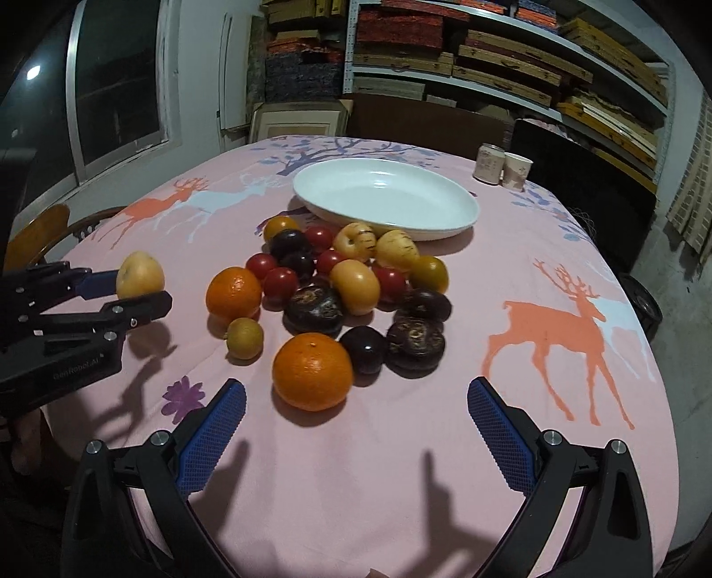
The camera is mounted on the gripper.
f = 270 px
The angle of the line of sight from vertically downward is 48°.
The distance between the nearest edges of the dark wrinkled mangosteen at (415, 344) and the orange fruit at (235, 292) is 9.3 centimeters.
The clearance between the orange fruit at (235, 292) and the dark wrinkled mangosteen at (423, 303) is 10.2 centimeters.
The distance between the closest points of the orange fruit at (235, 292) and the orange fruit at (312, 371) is 5.3 centimeters.
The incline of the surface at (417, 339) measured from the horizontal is 10°.
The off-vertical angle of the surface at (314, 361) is 80°.
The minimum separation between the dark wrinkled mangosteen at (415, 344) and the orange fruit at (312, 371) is 3.4 centimeters.
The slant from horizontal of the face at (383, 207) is 1°.
